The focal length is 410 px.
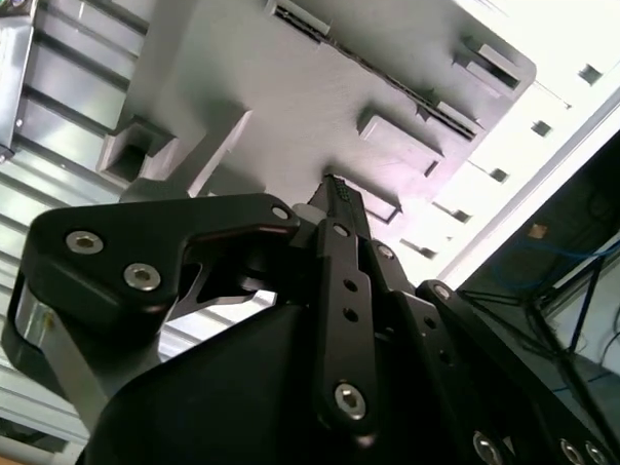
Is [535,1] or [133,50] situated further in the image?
[133,50]

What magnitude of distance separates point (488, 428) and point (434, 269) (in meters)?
0.27

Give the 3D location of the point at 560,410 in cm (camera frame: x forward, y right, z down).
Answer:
(9.2, 5.7, 4.0)

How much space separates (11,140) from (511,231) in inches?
14.57

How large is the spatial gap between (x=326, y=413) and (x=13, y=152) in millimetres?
327

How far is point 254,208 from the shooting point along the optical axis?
11.5 centimetres

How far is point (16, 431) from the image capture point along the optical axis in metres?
0.80

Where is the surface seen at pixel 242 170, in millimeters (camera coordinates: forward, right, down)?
(285, -47, -43)

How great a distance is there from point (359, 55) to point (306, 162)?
0.08 metres

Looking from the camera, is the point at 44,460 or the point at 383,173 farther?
the point at 44,460

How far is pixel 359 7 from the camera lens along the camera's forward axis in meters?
0.23

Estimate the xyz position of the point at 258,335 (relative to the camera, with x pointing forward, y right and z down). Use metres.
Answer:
(0.080, -0.010, 0.020)

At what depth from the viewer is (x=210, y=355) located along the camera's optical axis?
0.07 meters

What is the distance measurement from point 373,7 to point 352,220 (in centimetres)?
15.2

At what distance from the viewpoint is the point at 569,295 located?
3.884 feet

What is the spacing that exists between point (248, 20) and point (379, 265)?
18.6cm

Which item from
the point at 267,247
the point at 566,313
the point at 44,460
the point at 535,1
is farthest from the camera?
the point at 566,313

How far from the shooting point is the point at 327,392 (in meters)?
0.07

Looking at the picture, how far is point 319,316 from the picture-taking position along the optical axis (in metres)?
0.08

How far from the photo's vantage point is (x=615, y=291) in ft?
3.80

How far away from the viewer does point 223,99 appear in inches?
10.28

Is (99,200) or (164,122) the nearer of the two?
(164,122)

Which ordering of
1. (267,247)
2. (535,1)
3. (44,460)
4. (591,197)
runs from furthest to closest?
(591,197)
(44,460)
(535,1)
(267,247)
